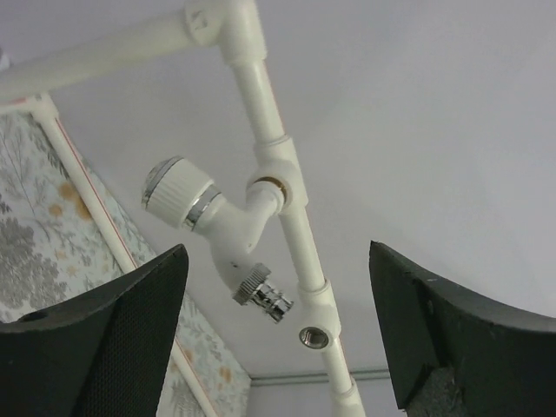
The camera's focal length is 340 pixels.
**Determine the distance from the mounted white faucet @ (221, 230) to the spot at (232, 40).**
0.143 m

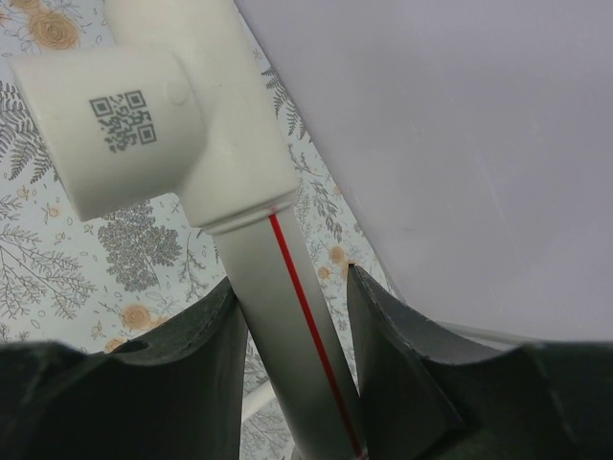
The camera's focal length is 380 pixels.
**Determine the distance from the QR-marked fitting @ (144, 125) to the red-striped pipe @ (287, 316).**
0.063 m

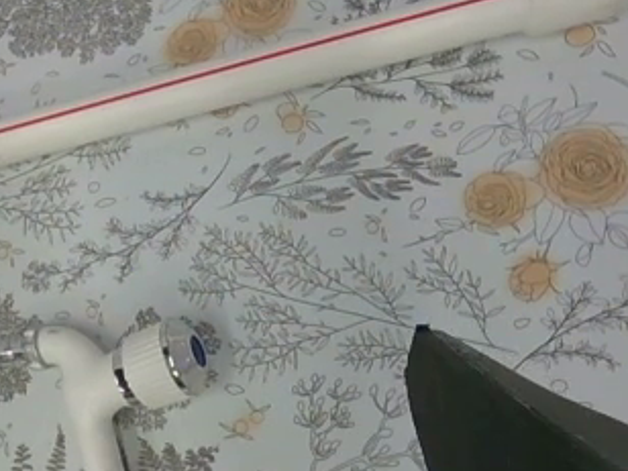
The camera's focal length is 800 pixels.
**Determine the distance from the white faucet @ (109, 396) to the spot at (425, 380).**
0.249 m

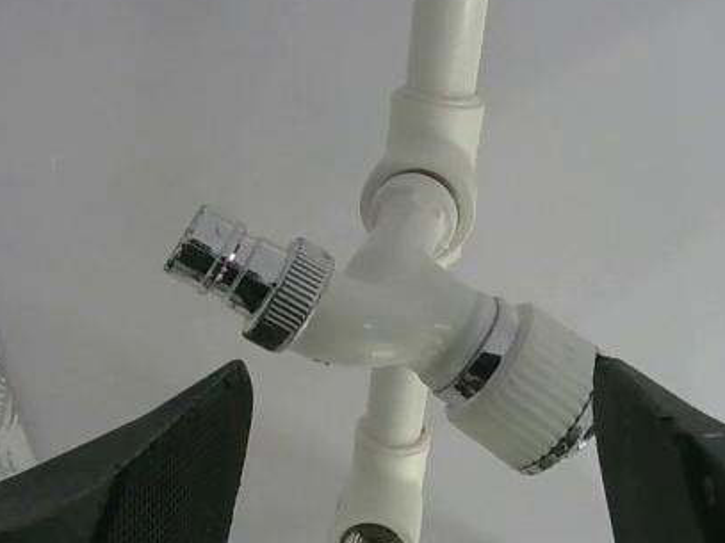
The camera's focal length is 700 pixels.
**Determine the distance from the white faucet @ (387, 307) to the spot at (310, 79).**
0.372 m

